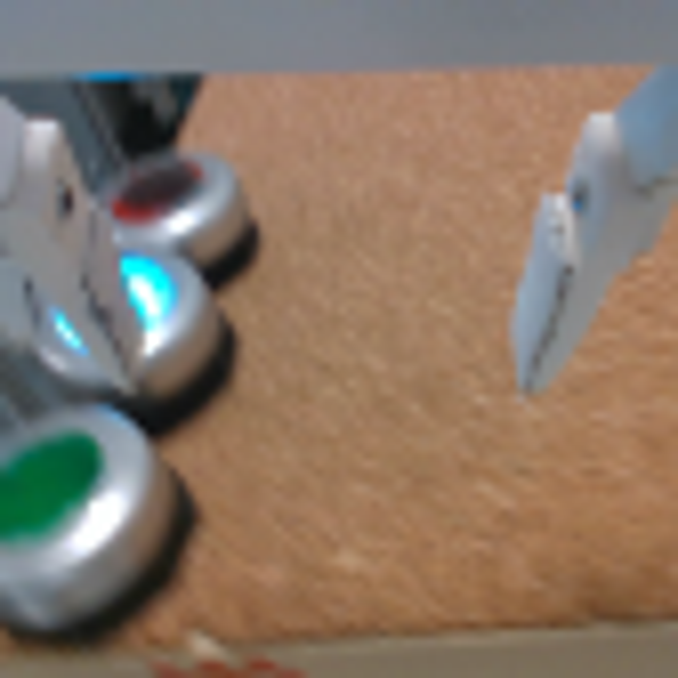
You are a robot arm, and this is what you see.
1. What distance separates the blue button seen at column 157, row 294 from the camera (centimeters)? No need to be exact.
32 centimeters
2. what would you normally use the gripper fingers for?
grabbing and holding things
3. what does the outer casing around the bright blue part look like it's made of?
it looks like silvery metal or silver-coloured plastic.
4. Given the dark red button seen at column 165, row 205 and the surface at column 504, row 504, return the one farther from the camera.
the dark red button seen at column 165, row 205
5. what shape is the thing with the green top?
it's round, like a short, rounded disc.
